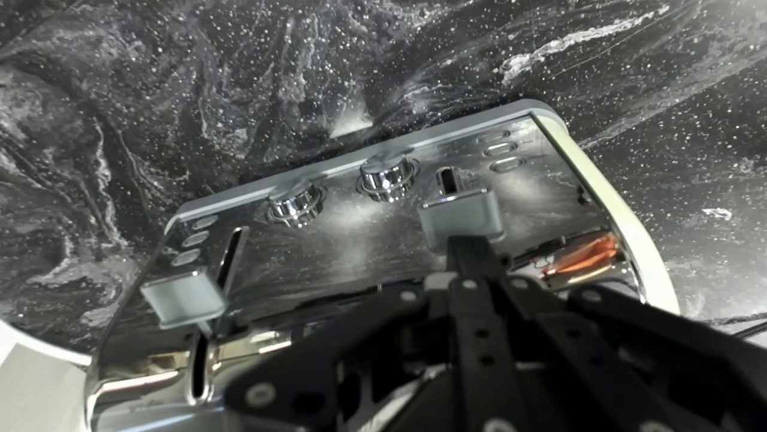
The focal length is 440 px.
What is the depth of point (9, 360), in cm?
40.1
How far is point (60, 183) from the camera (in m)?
0.29
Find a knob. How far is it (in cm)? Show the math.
Pixel: (387, 171)
Endpoints: (361, 177), (414, 177)
Size in the image = 414 − 361 = 53 px
Actual size ≈ 2.8 cm
Distance = focal length × actual size ÷ size in the image = 440 × 2.8 ÷ 53 = 23.2 cm
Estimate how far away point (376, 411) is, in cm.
11.1
